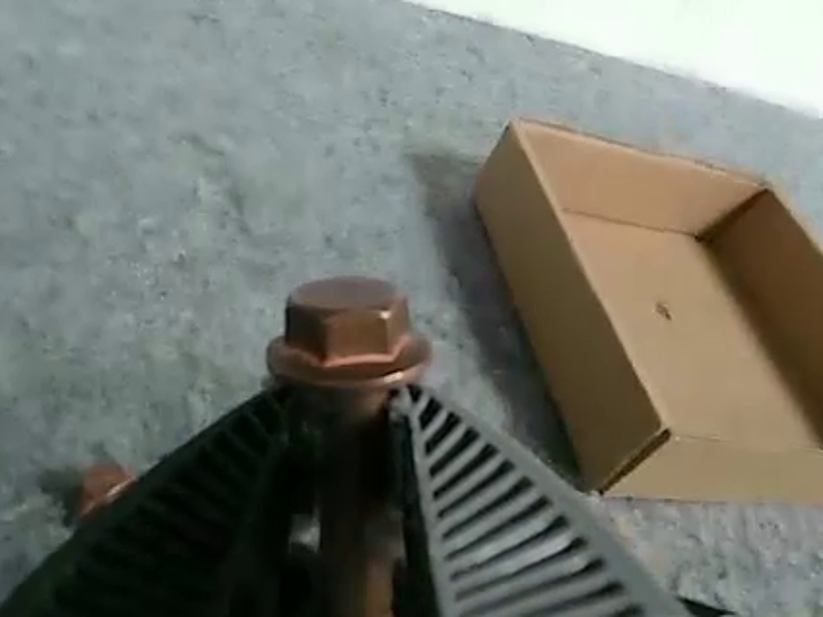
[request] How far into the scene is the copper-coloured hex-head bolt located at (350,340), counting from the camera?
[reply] Around 11.2 centimeters.
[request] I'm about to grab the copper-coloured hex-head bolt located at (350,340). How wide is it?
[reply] Around 1.8 centimeters.
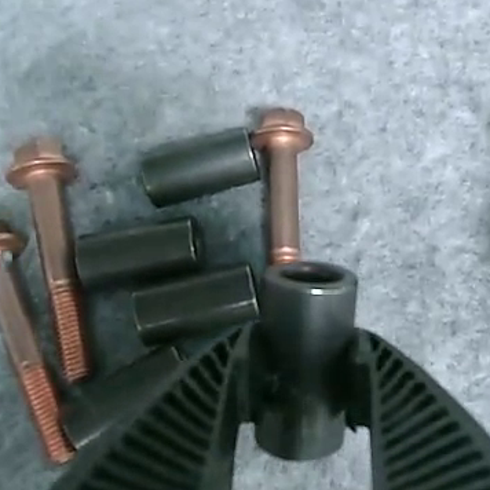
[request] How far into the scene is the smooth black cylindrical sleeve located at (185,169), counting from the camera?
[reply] Around 18.6 centimeters.
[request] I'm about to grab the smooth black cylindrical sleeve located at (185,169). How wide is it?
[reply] Around 1.8 centimeters.
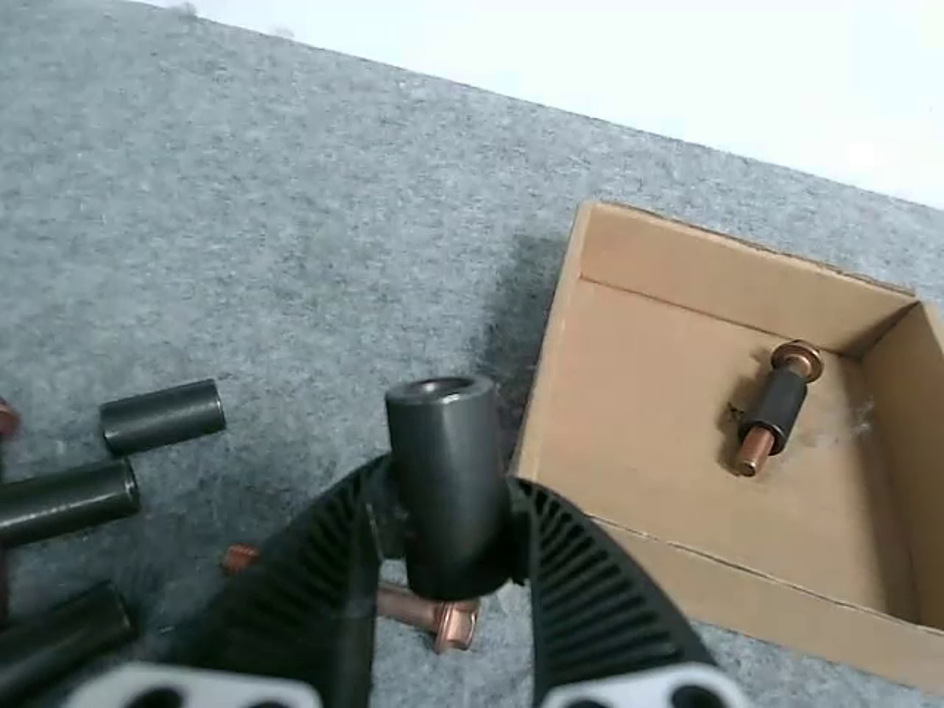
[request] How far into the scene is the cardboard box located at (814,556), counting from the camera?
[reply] Around 23.0 centimeters.
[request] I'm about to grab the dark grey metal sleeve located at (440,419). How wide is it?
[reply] Around 1.8 centimeters.
